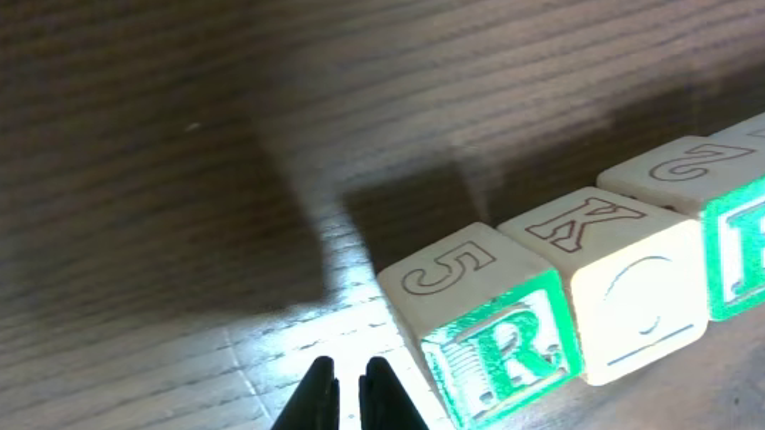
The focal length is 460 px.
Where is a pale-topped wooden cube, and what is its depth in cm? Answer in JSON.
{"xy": [622, 247], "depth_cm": 8.9}
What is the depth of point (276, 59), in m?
0.094
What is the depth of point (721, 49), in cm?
11.6
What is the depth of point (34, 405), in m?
0.103
